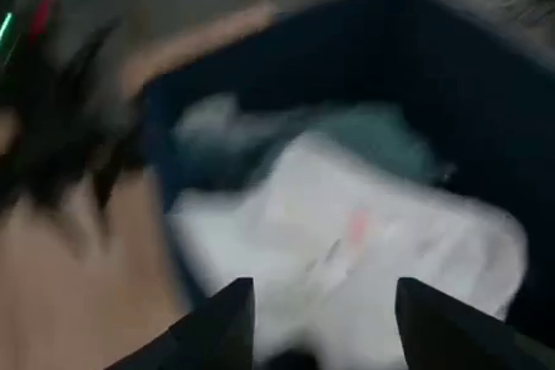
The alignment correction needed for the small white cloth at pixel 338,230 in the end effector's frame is 29 millimetres right and 58 millimetres down.
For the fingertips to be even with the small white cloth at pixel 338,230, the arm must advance 190 millimetres.
